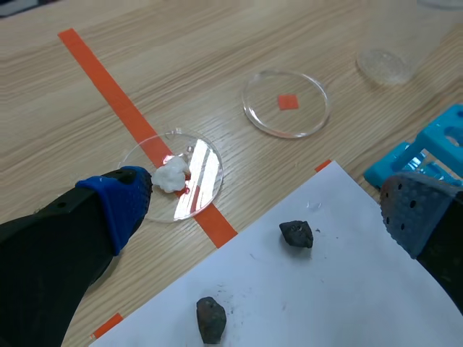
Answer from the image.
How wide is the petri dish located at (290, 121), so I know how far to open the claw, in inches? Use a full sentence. The width across the petri dish located at (290, 121) works out to 4 inches.
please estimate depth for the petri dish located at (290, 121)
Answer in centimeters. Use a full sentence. From the lens, the petri dish located at (290, 121) is about 29 centimeters away.
